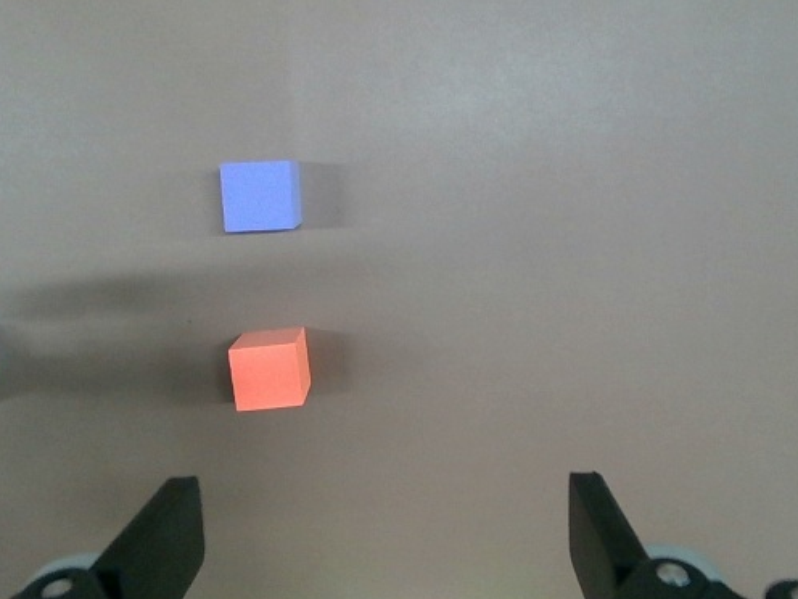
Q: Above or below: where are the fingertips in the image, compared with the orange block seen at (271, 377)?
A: Below.
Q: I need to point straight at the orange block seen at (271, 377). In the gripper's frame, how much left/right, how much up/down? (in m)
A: Left: 0.13 metres, down: 0.10 metres.
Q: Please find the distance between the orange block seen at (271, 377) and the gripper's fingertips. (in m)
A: 0.43 metres.
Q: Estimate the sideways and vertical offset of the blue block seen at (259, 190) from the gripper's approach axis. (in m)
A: Left: 0.13 metres, up: 0.07 metres.
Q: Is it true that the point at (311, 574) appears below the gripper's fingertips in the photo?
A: Yes.
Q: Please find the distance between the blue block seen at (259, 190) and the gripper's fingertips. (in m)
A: 0.42 metres.
